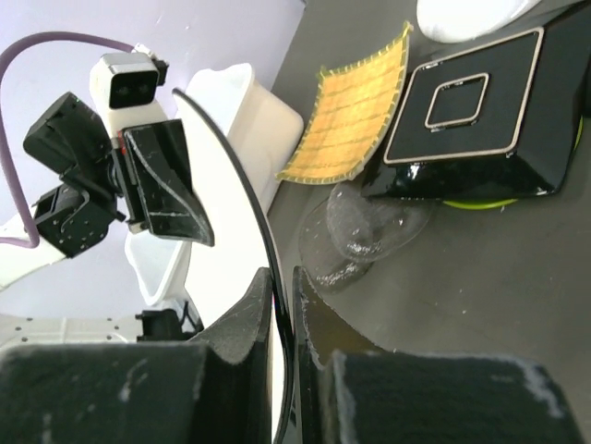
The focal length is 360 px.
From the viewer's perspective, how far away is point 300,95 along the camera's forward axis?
27.61 inches

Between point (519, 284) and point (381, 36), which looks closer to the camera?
point (519, 284)

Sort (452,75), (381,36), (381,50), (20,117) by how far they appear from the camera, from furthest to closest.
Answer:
(20,117)
(381,36)
(381,50)
(452,75)

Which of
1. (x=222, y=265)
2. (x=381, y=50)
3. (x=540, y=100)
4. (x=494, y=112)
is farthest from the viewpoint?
(x=381, y=50)

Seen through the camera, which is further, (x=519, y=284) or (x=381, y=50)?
(x=381, y=50)

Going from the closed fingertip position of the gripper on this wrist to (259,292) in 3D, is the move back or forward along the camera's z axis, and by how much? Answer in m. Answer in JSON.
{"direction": "back", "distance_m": 0.039}

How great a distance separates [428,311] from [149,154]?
1.016 ft

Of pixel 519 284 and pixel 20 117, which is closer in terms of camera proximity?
pixel 519 284

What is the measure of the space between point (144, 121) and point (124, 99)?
2.8cm

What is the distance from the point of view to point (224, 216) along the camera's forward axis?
0.891 ft

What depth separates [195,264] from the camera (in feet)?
1.14

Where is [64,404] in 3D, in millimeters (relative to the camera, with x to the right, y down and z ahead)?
(-20, 15, 30)

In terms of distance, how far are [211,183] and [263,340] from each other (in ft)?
0.72

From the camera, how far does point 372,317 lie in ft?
1.39

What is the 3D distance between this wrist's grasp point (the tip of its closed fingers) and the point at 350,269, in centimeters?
33.3

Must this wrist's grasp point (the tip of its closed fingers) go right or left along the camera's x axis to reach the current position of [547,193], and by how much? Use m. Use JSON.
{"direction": "right", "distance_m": 0.210}

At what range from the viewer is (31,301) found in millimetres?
754

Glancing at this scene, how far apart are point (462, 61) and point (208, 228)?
332 mm

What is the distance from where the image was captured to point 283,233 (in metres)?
0.61

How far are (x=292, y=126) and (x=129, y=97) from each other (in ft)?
1.16

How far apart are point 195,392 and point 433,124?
407 mm

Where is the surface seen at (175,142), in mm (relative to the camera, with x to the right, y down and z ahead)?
(-107, -73, 323)

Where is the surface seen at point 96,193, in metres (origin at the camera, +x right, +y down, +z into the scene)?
(-0.209, -0.033, 0.377)

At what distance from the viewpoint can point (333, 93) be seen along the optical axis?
1.966 feet

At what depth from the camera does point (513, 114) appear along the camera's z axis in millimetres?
323

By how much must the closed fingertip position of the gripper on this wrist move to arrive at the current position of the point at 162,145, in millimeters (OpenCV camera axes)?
(-113, -90, 169)

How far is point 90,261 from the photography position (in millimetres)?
791
